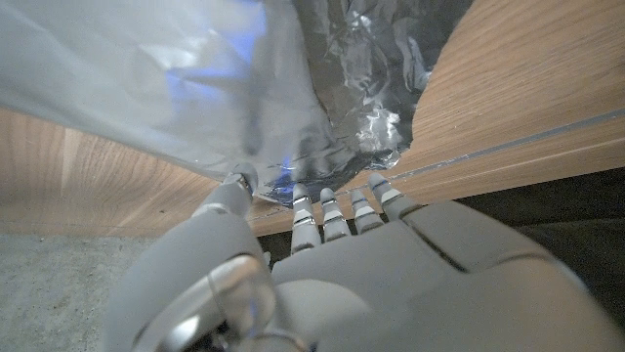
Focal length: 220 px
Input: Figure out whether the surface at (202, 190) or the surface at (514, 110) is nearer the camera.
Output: surface at (514, 110)
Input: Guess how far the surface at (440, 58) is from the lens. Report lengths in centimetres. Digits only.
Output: 14.4
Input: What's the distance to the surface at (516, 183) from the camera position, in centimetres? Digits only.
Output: 42.5
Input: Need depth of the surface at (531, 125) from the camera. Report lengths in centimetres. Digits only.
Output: 23.1
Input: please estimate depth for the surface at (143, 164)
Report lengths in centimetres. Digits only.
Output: 25.8
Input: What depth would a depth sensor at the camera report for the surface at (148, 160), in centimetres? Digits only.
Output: 25.0
